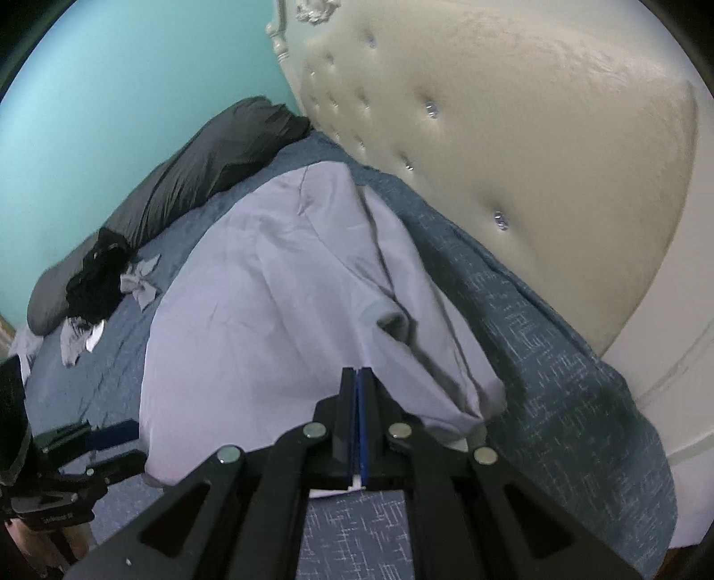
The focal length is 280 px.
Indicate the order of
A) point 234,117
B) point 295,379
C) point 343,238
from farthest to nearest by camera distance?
point 234,117
point 343,238
point 295,379

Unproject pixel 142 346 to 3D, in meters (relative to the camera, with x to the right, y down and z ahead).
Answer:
(-0.410, 0.069, 0.400)

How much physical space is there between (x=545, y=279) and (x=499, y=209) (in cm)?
7.4

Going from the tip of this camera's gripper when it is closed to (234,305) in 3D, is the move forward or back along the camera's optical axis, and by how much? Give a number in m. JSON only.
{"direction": "forward", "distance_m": 0.030}

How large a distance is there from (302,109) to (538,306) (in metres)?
1.054

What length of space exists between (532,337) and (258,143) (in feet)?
2.828

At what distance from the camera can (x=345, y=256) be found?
0.150 metres

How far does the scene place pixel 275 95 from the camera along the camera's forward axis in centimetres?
81.6

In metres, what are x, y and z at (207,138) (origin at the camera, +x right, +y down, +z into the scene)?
(-0.501, -0.569, 0.679)

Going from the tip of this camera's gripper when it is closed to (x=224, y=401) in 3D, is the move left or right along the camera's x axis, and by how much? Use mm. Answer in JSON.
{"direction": "left", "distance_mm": 73}

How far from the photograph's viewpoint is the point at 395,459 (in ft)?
0.216

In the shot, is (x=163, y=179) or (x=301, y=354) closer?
(x=301, y=354)

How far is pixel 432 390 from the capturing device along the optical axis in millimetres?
92

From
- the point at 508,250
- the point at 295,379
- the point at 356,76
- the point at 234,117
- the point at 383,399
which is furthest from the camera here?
the point at 234,117

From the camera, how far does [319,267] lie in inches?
5.98

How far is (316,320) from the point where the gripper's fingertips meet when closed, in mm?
38

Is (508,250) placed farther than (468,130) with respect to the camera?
Yes

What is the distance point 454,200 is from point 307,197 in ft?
0.539

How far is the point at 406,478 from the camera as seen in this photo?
0.060 metres

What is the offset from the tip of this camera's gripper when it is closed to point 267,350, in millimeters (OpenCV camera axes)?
(-48, -16, 5)

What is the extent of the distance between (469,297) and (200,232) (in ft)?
2.265

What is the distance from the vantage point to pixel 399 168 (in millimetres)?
372

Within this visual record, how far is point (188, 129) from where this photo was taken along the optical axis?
77.5cm

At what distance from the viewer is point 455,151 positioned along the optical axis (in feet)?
0.732

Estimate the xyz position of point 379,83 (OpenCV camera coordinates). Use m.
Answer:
(0.026, -0.292, 0.266)

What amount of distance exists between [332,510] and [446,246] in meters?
0.258
